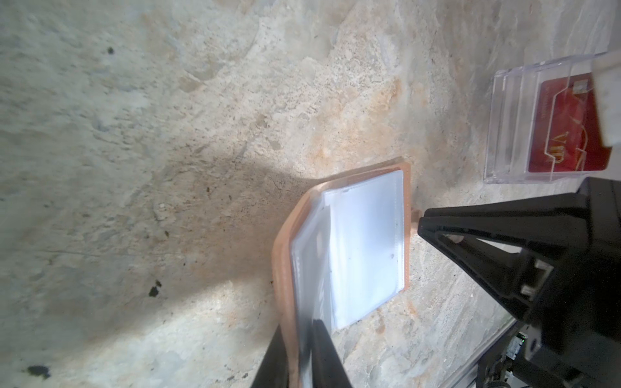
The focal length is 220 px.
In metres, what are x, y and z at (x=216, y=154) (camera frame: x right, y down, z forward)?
(-0.039, -0.021, 0.100)

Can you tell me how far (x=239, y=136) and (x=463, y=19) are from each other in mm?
207

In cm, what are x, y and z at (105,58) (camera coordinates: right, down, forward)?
(-6.9, -4.8, 7.7)

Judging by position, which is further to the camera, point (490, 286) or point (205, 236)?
point (490, 286)

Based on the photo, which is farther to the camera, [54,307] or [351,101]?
[351,101]

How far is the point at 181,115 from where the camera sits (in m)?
0.09

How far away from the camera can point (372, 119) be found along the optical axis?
5.66 inches

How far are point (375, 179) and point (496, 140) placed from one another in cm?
19.2

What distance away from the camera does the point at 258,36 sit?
0.10 meters

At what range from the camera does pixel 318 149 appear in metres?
0.13

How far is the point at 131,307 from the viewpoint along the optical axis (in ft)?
0.31

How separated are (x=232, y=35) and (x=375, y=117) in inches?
3.76

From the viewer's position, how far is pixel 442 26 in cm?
16.3

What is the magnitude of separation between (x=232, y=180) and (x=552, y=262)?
17.3 centimetres

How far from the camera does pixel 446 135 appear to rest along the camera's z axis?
190mm

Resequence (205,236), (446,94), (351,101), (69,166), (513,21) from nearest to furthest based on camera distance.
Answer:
(69,166) → (205,236) → (351,101) → (446,94) → (513,21)

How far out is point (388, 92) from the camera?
0.483 feet
